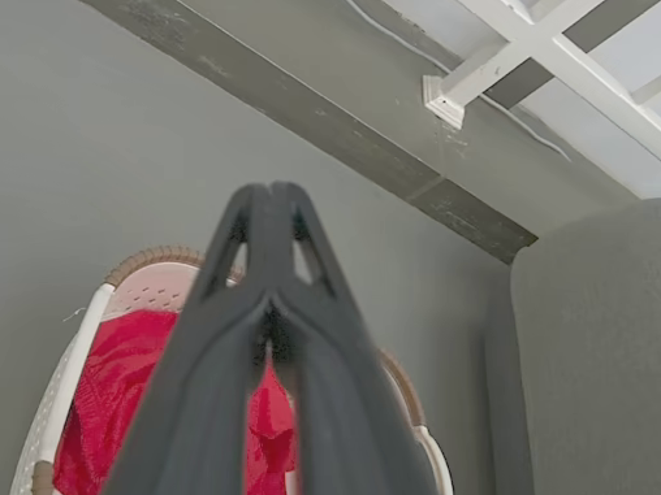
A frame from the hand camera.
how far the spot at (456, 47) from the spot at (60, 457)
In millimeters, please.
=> 941 mm
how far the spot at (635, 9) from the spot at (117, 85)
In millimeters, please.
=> 794 mm
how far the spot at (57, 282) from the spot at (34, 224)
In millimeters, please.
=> 57 mm
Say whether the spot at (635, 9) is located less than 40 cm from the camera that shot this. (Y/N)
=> N
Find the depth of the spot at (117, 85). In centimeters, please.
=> 65.4 cm
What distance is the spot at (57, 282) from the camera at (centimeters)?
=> 52.4 cm
